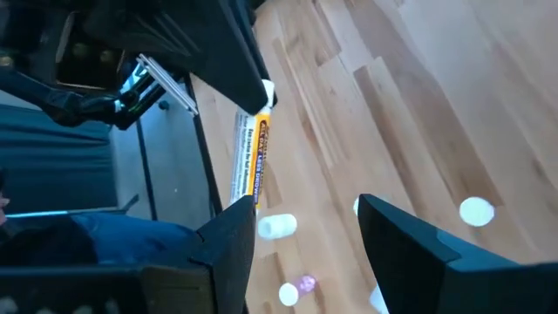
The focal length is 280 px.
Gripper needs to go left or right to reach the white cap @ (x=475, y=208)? right
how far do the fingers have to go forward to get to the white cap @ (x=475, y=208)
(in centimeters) 13.4
